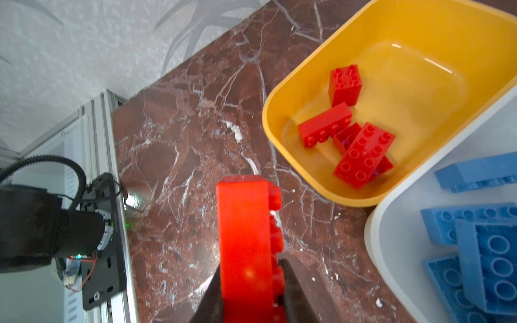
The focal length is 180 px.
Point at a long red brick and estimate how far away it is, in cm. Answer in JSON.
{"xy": [245, 237], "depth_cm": 6.5}
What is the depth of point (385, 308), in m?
0.18
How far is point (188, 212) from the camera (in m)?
0.28
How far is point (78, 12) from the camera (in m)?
0.33
